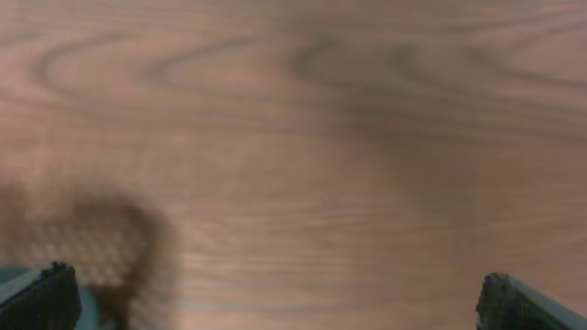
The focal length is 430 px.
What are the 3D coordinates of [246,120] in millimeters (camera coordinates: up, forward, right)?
(39, 373, -42)

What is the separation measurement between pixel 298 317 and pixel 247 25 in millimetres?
260

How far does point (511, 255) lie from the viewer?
1.157ft

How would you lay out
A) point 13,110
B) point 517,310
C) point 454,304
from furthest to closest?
point 13,110 > point 454,304 > point 517,310

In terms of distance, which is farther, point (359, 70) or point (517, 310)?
point (359, 70)

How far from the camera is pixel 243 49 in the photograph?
391mm

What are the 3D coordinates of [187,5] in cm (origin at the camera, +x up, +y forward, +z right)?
(15.3, 40.0, -10.2)

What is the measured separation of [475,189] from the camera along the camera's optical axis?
0.365 metres

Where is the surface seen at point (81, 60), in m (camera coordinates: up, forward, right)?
(0.097, 0.382, -0.197)

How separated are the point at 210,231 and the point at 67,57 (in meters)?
0.212

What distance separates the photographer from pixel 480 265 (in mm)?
350

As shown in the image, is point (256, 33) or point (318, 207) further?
point (256, 33)

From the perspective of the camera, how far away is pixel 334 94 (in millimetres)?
383

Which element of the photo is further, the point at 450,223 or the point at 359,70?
the point at 359,70

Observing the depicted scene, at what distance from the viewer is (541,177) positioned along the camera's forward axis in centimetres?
37.0

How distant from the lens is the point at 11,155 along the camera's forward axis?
357 mm

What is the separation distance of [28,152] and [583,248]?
1.540 feet

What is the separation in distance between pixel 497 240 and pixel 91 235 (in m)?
0.329

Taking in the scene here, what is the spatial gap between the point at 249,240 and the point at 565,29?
0.354 m

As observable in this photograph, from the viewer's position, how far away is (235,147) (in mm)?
367

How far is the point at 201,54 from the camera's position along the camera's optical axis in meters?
0.388

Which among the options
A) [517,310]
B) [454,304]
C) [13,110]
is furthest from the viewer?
[13,110]

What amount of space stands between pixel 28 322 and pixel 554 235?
38.4cm
